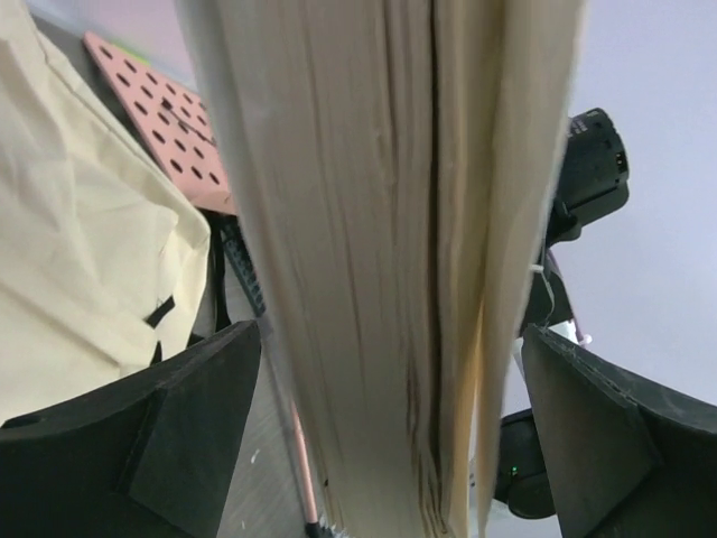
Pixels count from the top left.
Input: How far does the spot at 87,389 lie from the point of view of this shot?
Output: around 404 millimetres
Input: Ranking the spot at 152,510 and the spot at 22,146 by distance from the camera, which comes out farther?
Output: the spot at 22,146
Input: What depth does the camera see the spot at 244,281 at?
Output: around 770 millimetres
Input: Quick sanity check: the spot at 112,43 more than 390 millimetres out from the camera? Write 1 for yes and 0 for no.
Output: 1
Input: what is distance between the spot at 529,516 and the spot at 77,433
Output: around 517 millimetres
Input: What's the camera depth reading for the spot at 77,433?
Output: around 68 millimetres
